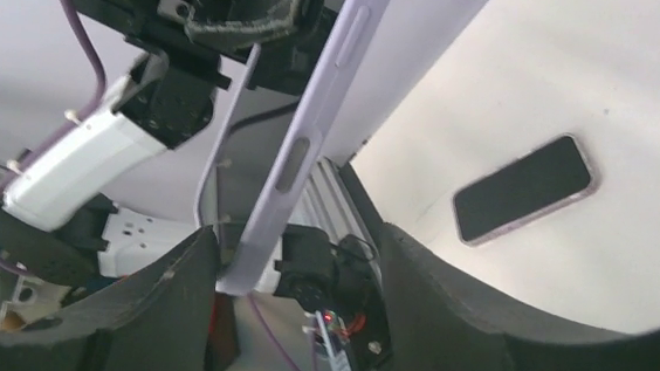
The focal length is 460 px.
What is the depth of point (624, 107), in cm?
44.0
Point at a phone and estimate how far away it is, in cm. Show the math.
Location: (552, 177)
Opposite edges: (458, 224), (587, 159)
Size in the image = √((587 − 458)² + (224 − 159)²) = 144 px
True size ≈ 14.8 cm
Depth = focal length × true size / size in the image = 460 × 14.8 / 144 = 47.3 cm
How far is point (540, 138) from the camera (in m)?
0.50
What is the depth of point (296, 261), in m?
0.52
